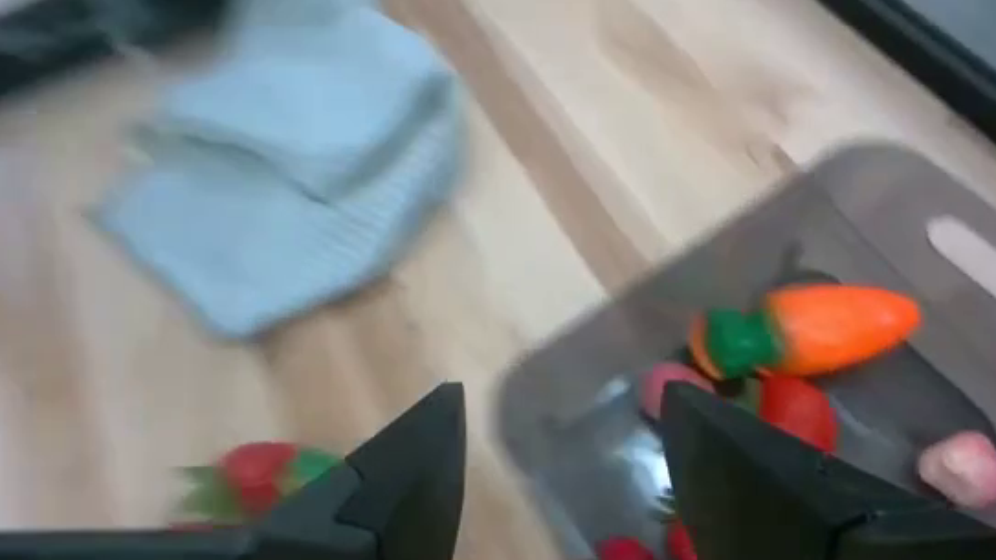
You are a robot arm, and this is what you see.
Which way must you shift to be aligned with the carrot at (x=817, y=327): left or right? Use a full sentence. Horizontally, the carrot at (x=817, y=327) is offset from the gripper to the right.
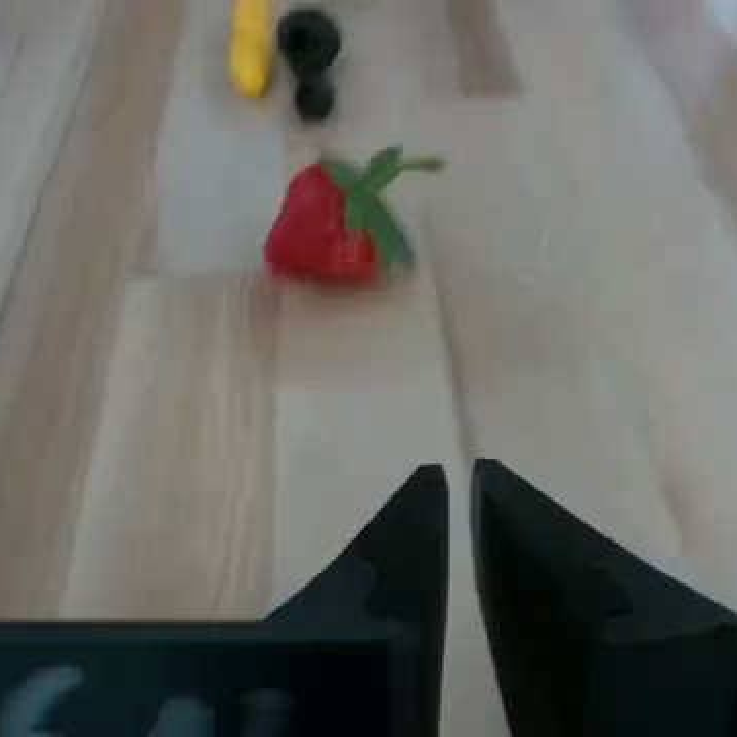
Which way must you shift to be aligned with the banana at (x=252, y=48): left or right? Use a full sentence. Horizontally, the banana at (x=252, y=48) is offset from the gripper to the left.
